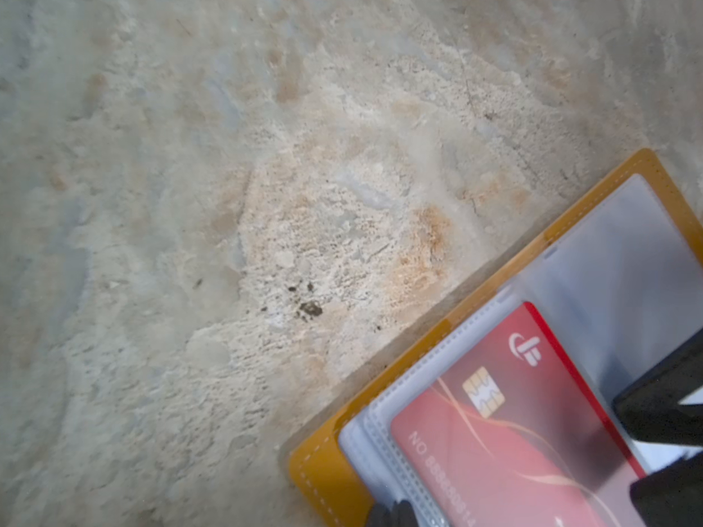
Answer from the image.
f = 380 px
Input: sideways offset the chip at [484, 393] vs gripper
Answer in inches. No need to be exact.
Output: 1 to the right
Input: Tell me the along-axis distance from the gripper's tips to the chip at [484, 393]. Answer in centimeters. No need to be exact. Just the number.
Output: 2
